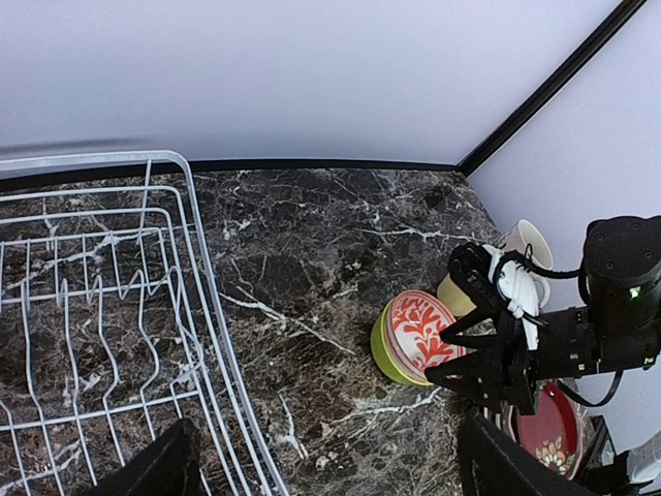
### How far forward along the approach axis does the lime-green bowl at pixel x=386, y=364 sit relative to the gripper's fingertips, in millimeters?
224

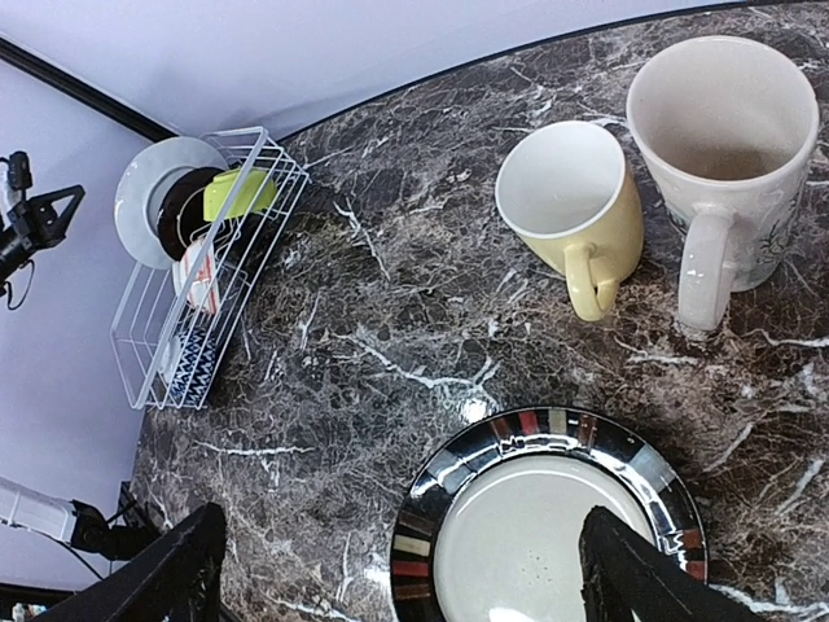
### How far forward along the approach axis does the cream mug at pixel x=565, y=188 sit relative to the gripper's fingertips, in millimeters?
210

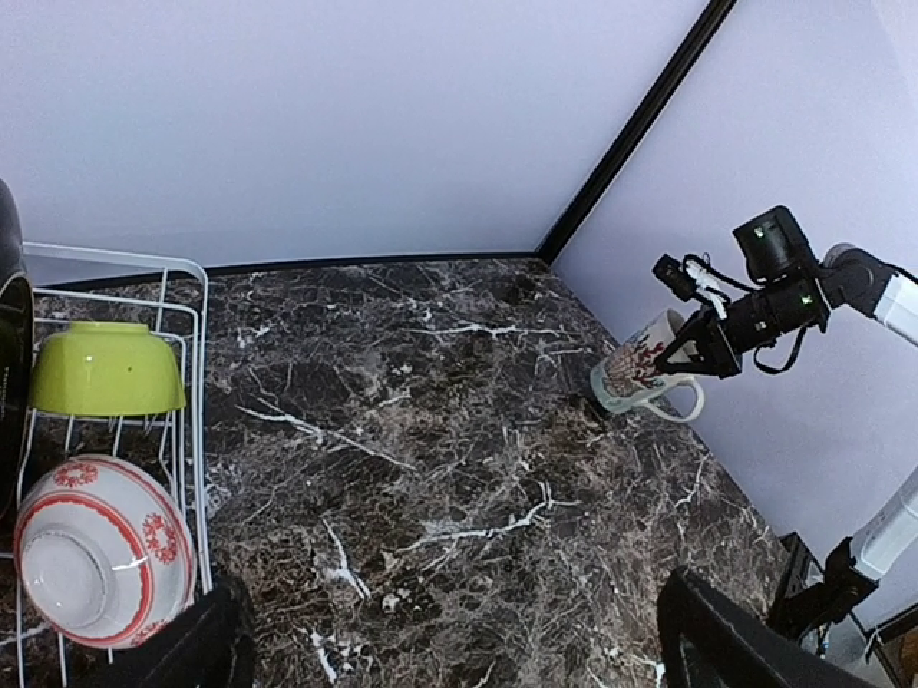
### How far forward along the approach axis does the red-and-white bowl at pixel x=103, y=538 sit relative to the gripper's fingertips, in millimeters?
65

